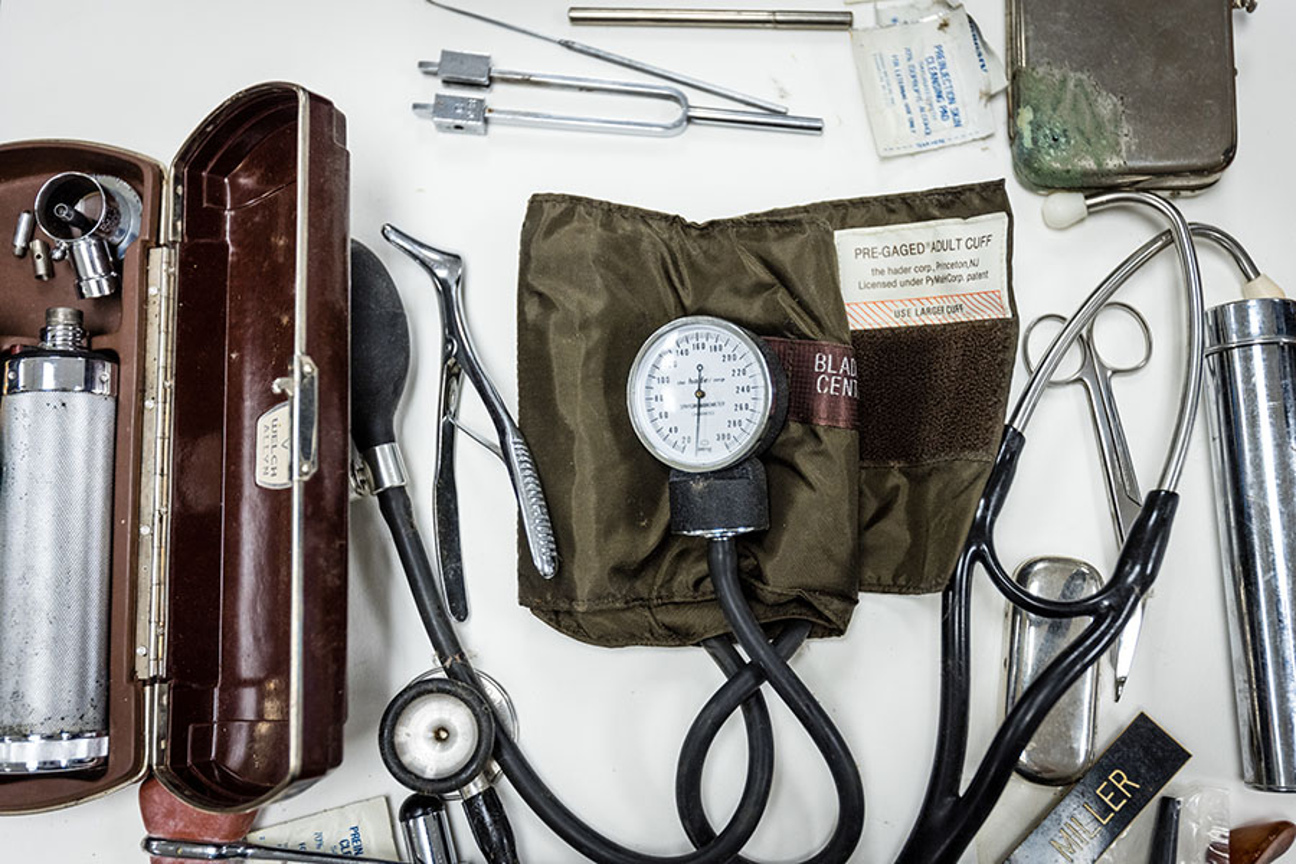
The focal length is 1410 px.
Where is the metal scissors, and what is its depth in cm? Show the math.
Pixel: (1109, 442)
Endpoints: (1095, 316), (1118, 699)
Size in pixels = sqrt((1118 - 1095)^2 + (699 - 316)^2) = 384 px
Real size ≈ 12.7 cm
Depth = focal length * real size / size in pixels = 1410 * 12.7 / 384 = 46.6 cm
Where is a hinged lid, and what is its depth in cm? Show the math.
Pixel: (252, 452)
Endpoints: (241, 804), (258, 90)
Size in pixels = sqrt((258 - 241)^2 + (804 - 90)^2) = 714 px
Real size ≈ 21.6 cm
Depth = focal length * real size / size in pixels = 1410 * 21.6 / 714 = 42.7 cm
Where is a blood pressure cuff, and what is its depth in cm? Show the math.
Pixel: (820, 458)
Endpoints: (543, 471), (1014, 324)
Size in pixels = sqrt((1014 - 543)^2 + (471 - 324)^2) = 493 px
Real size ≈ 15.6 cm
Depth = focal length * real size / size in pixels = 1410 * 15.6 / 493 = 44.6 cm
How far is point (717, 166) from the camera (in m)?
0.489
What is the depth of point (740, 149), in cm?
49.0
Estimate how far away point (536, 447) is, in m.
0.448
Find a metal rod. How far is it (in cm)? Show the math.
Pixel: (712, 18)
Endpoints: (568, 15), (853, 20)
Size in pixels = sqrt((853 - 568)^2 + (20 - 15)^2) = 285 px
Real size ≈ 10.0 cm
Depth = focal length * real size / size in pixels = 1410 * 10.0 / 285 = 49.5 cm
